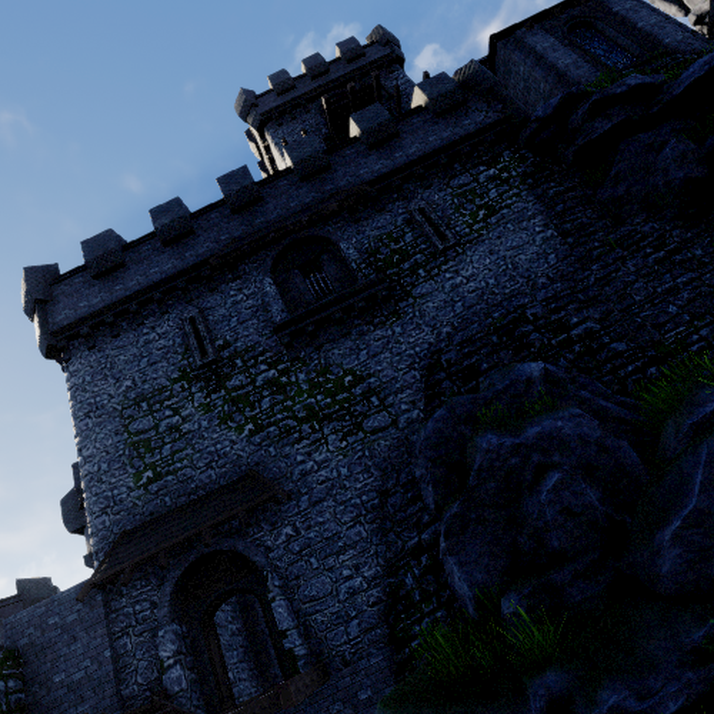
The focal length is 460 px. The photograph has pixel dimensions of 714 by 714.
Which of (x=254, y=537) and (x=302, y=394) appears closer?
(x=254, y=537)

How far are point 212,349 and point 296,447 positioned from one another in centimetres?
490

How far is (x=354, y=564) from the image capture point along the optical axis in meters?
11.8

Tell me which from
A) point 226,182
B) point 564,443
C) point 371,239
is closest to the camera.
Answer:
point 564,443

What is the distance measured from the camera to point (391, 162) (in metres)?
18.4

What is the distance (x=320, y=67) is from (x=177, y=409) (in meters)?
26.6

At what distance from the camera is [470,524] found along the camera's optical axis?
349 inches

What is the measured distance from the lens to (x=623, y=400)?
11165 millimetres

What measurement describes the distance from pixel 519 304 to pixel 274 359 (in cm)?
804

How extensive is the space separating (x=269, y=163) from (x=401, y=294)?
22.3 metres

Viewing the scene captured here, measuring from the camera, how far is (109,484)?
14.1 metres

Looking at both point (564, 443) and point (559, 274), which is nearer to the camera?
point (564, 443)

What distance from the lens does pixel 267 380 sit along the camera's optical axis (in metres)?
15.0

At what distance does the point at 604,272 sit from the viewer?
47.6 feet

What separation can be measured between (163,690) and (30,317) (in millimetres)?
14871

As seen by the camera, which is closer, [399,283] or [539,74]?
[399,283]

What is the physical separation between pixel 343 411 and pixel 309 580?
4901 mm

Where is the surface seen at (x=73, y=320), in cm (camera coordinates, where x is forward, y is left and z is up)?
(1718, 1071, 134)

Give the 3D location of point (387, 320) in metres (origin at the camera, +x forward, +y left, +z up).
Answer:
(15.40, -1.01, 1.18)

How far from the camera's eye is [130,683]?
11245mm

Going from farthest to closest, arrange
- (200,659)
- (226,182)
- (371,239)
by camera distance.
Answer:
(226,182), (371,239), (200,659)

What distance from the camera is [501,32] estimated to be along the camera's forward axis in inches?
821

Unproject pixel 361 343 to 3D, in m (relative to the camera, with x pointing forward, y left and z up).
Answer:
(15.14, -0.15, 0.41)
